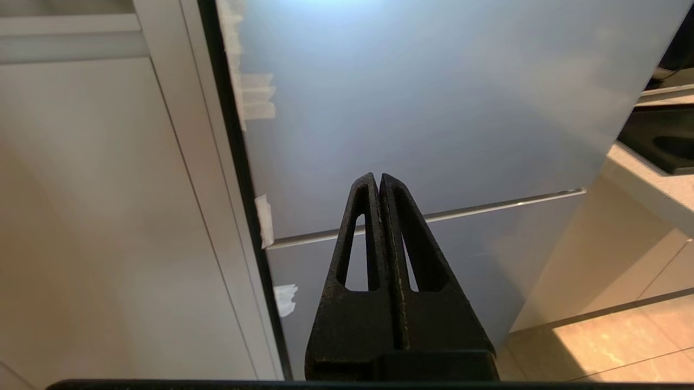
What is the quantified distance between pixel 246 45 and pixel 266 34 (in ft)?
0.074

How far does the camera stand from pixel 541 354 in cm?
120.2

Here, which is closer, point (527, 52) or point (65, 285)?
point (527, 52)

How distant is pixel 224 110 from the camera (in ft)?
1.610

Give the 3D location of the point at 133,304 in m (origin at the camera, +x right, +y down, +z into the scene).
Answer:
(-0.413, 0.209, 0.666)

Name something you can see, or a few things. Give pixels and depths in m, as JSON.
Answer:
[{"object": "matte silver fridge", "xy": [407, 108], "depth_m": 0.445}]

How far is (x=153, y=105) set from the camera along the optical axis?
0.452 m

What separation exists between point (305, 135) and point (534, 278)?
0.665 metres

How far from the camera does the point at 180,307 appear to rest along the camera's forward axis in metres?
0.703

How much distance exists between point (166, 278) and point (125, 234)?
12.4cm

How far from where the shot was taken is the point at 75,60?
0.402 m

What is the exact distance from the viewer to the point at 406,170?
0.512 m

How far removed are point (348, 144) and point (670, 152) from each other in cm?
62.8

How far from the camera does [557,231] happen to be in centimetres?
70.7

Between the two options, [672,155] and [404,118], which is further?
[672,155]

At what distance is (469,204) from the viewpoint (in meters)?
0.593

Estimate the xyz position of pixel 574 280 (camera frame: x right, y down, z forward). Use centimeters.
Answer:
(67.5, 25.4, 103.4)
